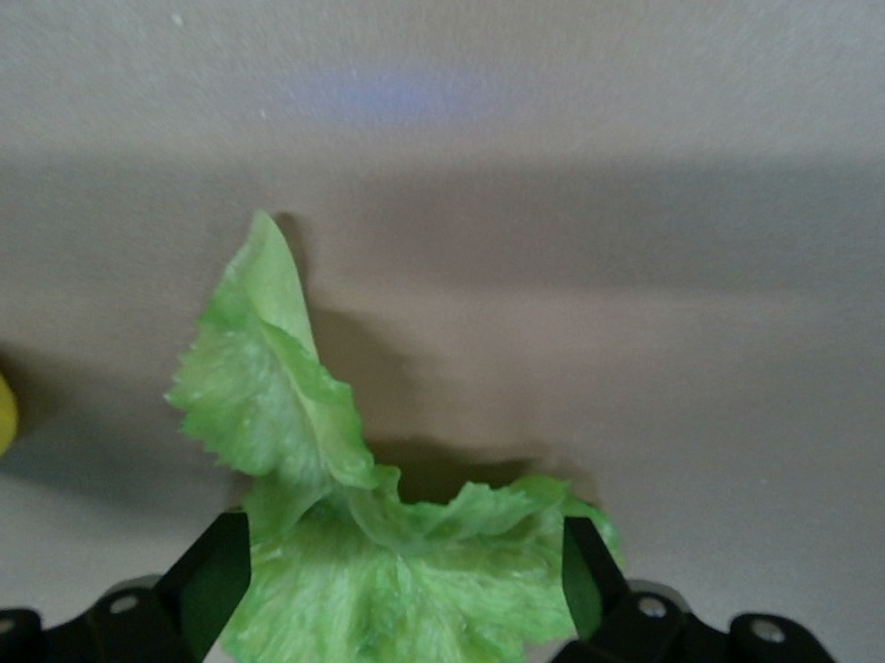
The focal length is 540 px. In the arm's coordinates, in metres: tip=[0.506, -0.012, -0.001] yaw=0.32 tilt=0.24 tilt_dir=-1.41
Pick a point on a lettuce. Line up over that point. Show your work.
Lettuce: at (367, 576)
Spot straight below the gripper: (410, 528)
Gap right in the picture ≈ -0.015 m
Gap up in the picture ≈ -0.015 m
Picture right, in the arm's axes = (cos(yaw), sin(yaw)) = (cos(0.32), sin(0.32)) = (0.949, 0.315)
Picture up, in the arm's axes = (-sin(yaw), cos(yaw)) = (-0.315, 0.949)
Move = gap right × picture right + gap up × picture up = -0.015 × (0.949, 0.315) + (-0.015) × (-0.315, 0.949) = (-0.010, -0.019) m
Goal = tip + move = (0.506, -0.012) + (-0.010, -0.019) = (0.496, -0.031) m
Distance to move = √((-0.010)² + (-0.019)²) = 0.021 m
Lined up to begin with (within 0.02 m)? 0.021 ≥ 0.02, so no
